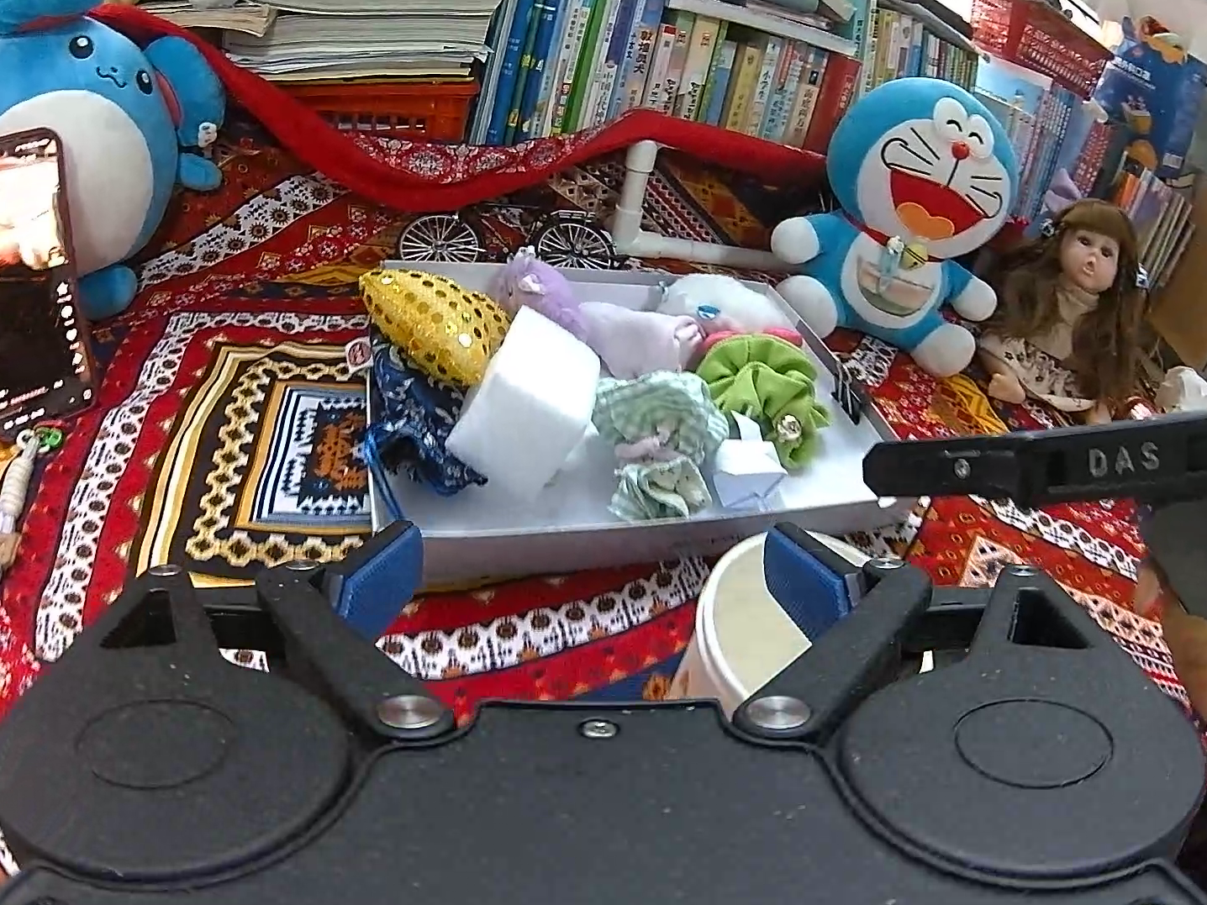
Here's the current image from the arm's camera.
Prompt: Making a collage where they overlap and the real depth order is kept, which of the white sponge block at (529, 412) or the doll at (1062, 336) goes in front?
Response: the white sponge block

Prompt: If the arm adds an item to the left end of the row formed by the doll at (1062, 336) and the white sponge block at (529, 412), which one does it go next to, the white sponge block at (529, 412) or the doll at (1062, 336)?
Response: the white sponge block

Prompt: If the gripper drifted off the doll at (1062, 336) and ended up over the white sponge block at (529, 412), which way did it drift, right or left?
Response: left

